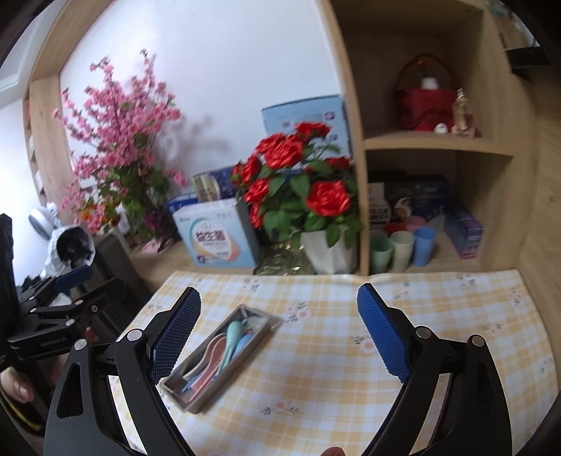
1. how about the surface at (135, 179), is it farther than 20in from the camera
Yes.
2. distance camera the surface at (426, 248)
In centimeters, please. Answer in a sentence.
The distance between the lens and the surface at (426, 248) is 50.6cm.
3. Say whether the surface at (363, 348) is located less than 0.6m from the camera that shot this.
Yes.
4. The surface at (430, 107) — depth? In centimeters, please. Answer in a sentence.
From where the picture was taken, the surface at (430, 107) is about 41.4cm away.
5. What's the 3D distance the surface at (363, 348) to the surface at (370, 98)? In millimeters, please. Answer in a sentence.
The distance separating the surface at (363, 348) and the surface at (370, 98) is roughly 733mm.
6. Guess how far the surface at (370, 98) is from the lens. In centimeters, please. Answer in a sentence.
In camera coordinates, the surface at (370, 98) has a depth of 57.7cm.
